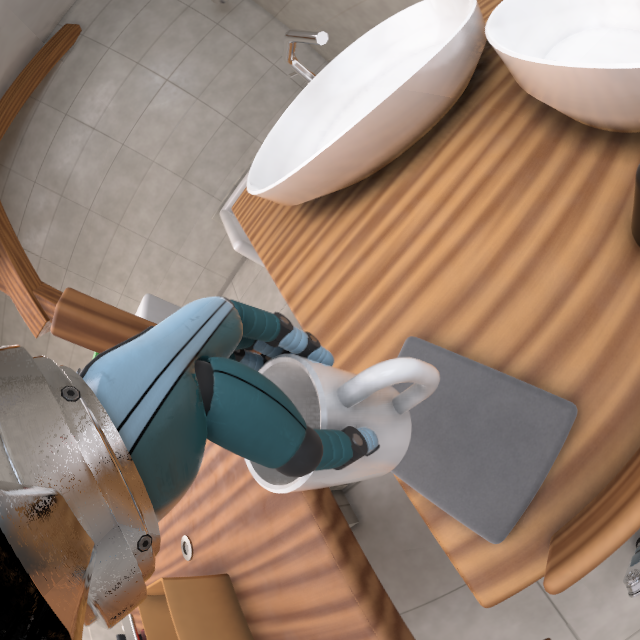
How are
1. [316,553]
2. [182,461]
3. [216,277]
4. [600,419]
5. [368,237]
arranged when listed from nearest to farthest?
[182,461] → [600,419] → [316,553] → [368,237] → [216,277]

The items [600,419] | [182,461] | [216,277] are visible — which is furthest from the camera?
[216,277]

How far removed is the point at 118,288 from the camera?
7.585 ft

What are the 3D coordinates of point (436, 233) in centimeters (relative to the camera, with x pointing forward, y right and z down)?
(36.1, 15.2, -11.3)

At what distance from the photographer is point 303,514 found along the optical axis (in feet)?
0.917

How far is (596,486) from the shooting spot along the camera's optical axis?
14.3 cm

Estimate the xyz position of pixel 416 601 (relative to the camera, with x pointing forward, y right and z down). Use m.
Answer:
(0.718, 0.356, 1.039)

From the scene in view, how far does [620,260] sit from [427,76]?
34.9 cm

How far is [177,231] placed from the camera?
2.294 metres

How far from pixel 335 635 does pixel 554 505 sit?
0.809 feet

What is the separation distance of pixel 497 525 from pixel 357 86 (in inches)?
36.99

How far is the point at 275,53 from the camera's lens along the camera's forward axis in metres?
1.712

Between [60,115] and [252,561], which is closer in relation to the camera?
[252,561]

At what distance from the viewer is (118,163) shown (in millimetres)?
1747

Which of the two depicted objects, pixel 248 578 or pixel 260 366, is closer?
pixel 260 366

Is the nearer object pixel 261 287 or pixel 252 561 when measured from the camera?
pixel 252 561

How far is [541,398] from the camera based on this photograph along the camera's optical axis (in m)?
0.198

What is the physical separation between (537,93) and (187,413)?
43.9 cm

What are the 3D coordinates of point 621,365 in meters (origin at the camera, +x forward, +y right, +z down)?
(0.163, 0.259, 0.039)

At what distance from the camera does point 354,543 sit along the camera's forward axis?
0.846 feet

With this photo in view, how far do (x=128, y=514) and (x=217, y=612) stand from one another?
16.97 inches

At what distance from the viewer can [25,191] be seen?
1.430m

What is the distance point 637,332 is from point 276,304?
1.978m
